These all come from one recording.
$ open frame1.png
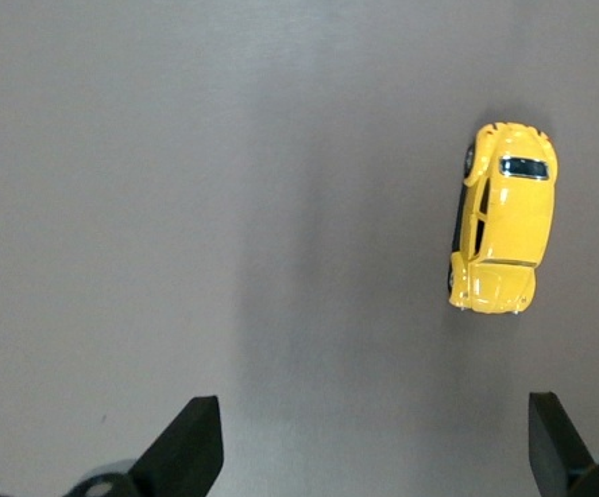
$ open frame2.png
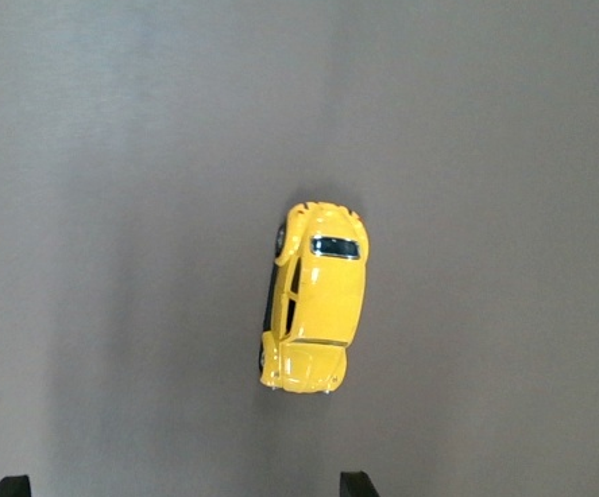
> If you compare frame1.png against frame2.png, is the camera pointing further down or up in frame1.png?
down
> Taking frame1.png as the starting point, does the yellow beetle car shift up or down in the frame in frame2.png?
down
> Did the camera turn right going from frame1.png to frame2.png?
yes
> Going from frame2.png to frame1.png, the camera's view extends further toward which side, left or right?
left
